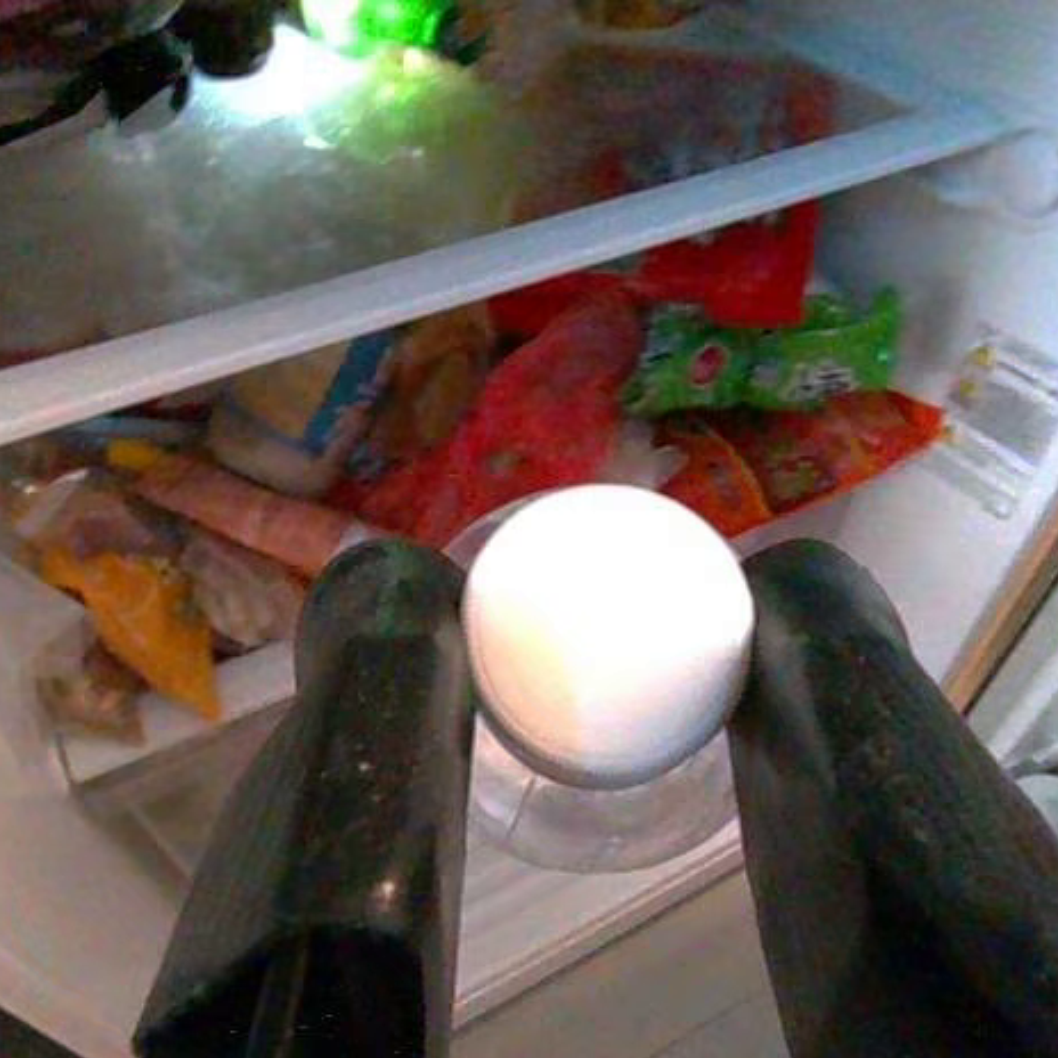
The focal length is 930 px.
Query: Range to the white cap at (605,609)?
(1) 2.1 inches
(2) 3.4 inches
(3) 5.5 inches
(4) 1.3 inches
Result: (2)
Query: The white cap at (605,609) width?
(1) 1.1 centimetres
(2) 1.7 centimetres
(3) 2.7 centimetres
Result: (3)
